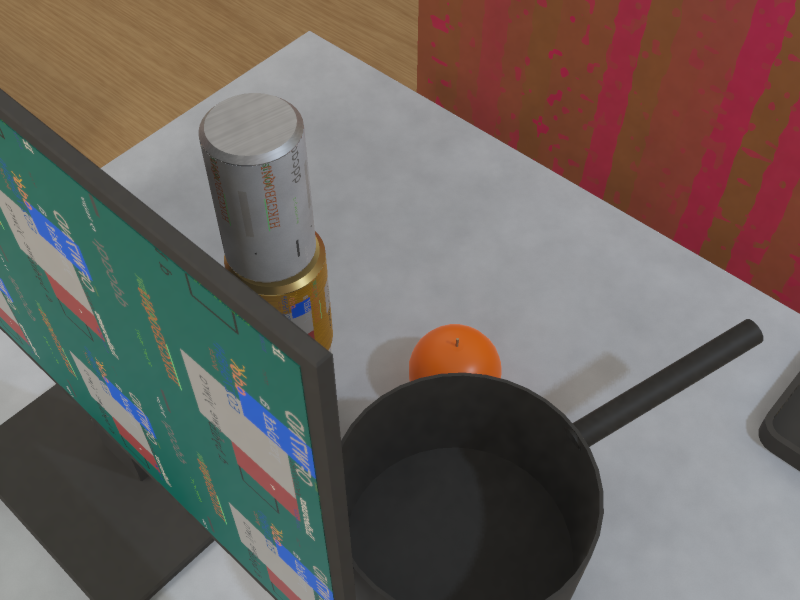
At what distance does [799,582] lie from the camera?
76.8 cm

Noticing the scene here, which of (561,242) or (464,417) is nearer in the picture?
(464,417)

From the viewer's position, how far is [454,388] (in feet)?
2.511

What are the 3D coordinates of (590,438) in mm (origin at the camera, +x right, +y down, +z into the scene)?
(144, 105, 722)

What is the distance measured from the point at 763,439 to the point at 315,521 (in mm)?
532

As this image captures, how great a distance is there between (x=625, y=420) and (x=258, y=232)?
0.315m

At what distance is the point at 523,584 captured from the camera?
0.763 meters

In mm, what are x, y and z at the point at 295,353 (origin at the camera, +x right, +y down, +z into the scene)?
(-37, 19, 336)

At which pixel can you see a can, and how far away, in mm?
[260, 185], 594 mm

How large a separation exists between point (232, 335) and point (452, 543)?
465mm

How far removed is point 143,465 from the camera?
2.279 feet

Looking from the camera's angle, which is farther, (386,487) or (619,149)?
(619,149)

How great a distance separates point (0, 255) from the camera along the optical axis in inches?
23.64

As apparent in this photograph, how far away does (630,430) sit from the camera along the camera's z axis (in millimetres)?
854

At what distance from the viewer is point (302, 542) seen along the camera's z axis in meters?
0.495

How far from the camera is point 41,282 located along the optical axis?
562mm

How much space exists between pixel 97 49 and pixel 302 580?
6.609 feet

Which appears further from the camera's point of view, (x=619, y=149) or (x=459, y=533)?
(x=619, y=149)
